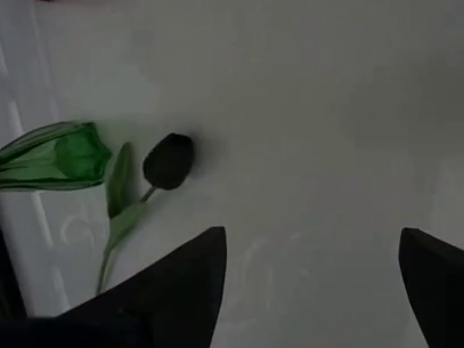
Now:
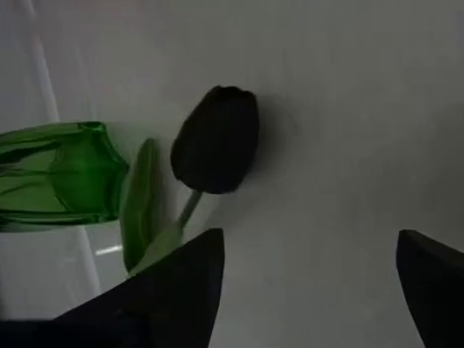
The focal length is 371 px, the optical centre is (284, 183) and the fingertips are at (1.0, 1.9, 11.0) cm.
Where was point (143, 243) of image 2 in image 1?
[121, 204]
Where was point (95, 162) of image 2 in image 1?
[88, 150]
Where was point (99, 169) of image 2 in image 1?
[91, 155]
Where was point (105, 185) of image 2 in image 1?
[95, 165]
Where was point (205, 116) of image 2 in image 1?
[164, 152]
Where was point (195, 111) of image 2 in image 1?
[158, 147]
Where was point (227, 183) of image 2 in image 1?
[173, 184]
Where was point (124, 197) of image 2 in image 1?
[108, 175]
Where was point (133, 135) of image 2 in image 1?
[114, 128]
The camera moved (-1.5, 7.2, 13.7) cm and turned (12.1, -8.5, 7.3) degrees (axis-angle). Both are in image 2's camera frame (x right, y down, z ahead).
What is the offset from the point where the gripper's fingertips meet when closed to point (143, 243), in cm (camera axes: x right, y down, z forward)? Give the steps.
Match in image 1: (121, 204)
Lens distortion: small
With the camera's turn undone = (121, 204) rotated by (-12.1, 8.5, -7.3) degrees = (187, 299)
Shift in y = 299 - 243 = 56 px
Pixels from centre = 299 - 183 = 116 px
Depth = (focal length * move down - pixels from centre * move ahead) / shift = (371 * 7.2 - 116 * 13.7) / 56 = (2671.2 - 1589.2) / 56 = 1082 / 56 = 19.3 cm
Right of the camera = (x - centre x) * depth / focal length = (143 - 284) * 19.3 / 371 = -7.3 cm
Down from the camera = (y - centre y) * depth / focal length = (243 - 183) * 19.3 / 371 = 3.1 cm
From the fingertips = (right, down, depth) - fingertips = (-7.3, 3.1, 19.3) - (1.0, 1.9, 11.0) = (-8.3, 1.2, 8.3) cm
Between the fingers? no
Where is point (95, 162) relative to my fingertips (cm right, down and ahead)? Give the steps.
Match in image 1: (88, 150)
Lens distortion: small
With the camera's turn undone = (88, 150) rotated by (-12.1, 8.5, -7.3) degrees = (155, 249)
Shift in y = 249 - 162 = 87 px
Pixels from centre = 249 - 183 = 66 px
Depth = (focal length * move down - pixels from centre * move ahead) / shift = (371 * 7.2 - 66 * 13.7) / 87 = (2671.2 - 904.2) / 87 = 1767 / 87 = 20.3 cm
Right of the camera = (x - centre x) * depth / focal length = (95 - 284) * 20.3 / 371 = -10.3 cm
Down from the camera = (y - centre y) * depth / focal length = (162 - 183) * 20.3 / 371 = -1.1 cm
From the fingertips = (right, down, depth) - fingertips = (-10.3, -1.1, 20.3) - (1.0, 1.9, 11.0) = (-11.3, -3.0, 9.3) cm
Between the fingers? no
